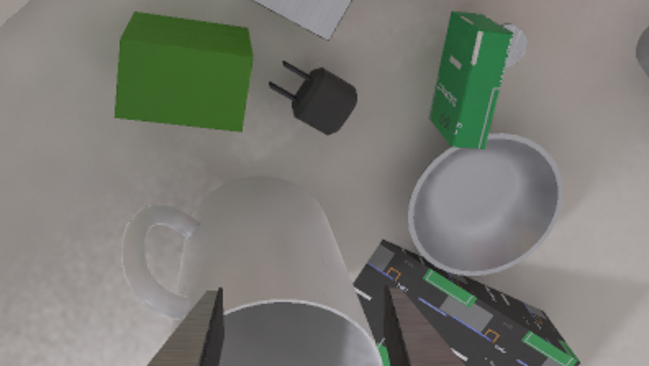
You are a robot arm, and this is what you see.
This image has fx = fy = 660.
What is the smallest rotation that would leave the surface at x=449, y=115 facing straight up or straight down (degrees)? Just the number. 89
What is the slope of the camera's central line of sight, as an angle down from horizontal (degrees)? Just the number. 62
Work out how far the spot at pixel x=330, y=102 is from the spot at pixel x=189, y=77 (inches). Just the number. 3
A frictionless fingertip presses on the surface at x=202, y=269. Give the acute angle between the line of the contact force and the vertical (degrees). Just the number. 87
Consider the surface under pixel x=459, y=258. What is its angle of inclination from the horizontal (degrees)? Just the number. 58
